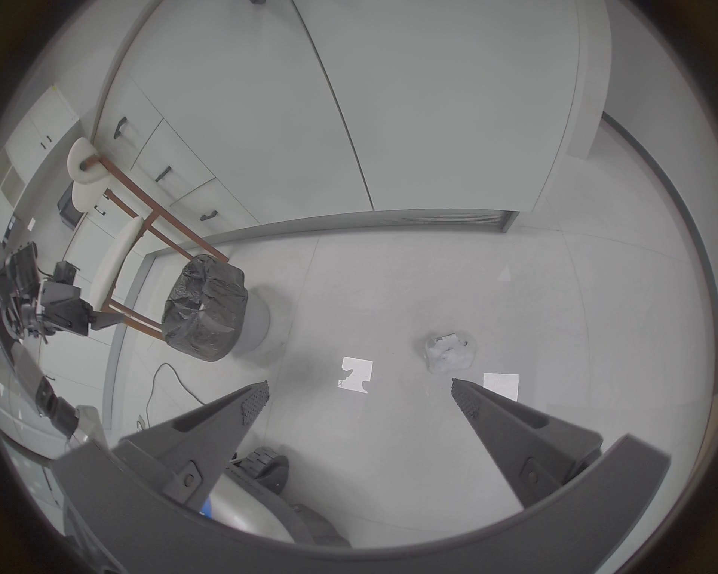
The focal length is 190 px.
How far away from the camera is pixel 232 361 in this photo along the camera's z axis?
53.4 centimetres

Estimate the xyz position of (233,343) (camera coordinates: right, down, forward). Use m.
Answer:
(-0.292, 0.132, 0.398)

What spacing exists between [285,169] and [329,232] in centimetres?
27.9

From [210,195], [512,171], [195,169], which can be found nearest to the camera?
[512,171]

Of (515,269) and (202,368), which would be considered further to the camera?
(202,368)

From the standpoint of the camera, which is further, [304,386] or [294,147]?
[304,386]

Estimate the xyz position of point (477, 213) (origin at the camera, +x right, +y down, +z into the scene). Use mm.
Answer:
(324, -202, 454)

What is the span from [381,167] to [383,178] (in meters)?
0.027

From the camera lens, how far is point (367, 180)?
0.393 meters

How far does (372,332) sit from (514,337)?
0.334m

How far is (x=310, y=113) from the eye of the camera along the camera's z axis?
10.44 inches

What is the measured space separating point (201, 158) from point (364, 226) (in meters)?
0.511

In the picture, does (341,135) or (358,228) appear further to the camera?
(358,228)

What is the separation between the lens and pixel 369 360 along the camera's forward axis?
0.431 metres

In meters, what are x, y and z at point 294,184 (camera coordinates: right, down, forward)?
(-0.156, -0.255, 0.430)

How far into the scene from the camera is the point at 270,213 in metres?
0.544

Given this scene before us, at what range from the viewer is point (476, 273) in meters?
0.445

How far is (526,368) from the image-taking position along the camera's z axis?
31.9 centimetres

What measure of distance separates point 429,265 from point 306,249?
0.400 meters

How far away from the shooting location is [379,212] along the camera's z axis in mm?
531

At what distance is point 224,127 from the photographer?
28.5cm

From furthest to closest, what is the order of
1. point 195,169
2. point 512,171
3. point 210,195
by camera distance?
1. point 210,195
2. point 195,169
3. point 512,171

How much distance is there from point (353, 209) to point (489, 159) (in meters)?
0.332
